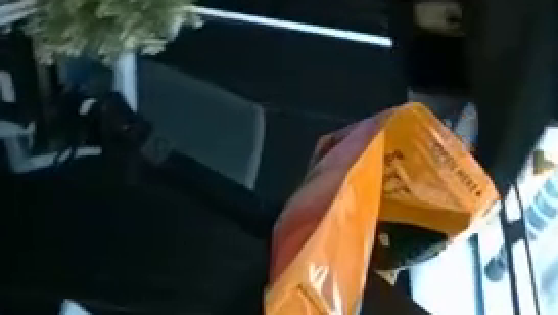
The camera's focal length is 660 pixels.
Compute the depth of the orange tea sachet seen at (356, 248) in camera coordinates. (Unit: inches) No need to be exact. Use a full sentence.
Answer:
Seen from the camera, the orange tea sachet seen at (356, 248) lies at a depth of 4 in.
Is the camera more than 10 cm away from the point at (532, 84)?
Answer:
yes
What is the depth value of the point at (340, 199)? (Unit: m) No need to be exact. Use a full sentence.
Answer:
The depth of the point at (340, 199) is 0.09 m.
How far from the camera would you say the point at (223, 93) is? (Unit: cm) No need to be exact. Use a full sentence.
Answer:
Relative to the camera, the point at (223, 93) sits at a depth of 219 cm.
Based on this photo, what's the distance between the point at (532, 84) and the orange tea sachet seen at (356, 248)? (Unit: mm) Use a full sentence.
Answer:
As the crow flies, the point at (532, 84) to the orange tea sachet seen at (356, 248) is 97 mm.
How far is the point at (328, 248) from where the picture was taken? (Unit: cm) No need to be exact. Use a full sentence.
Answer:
From the viewpoint of this photo, the point at (328, 248) is 9 cm away.
